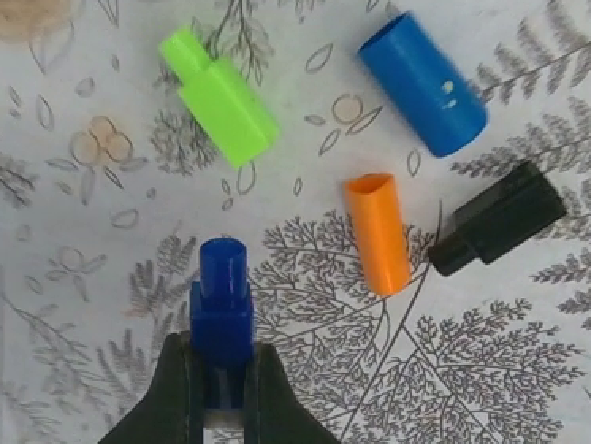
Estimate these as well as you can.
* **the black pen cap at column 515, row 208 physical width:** 0.015 m
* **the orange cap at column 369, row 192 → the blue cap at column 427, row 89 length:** 0.034 m
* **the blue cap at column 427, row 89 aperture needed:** 0.015 m
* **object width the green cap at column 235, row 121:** 0.014 m
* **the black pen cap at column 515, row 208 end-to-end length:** 0.034 m
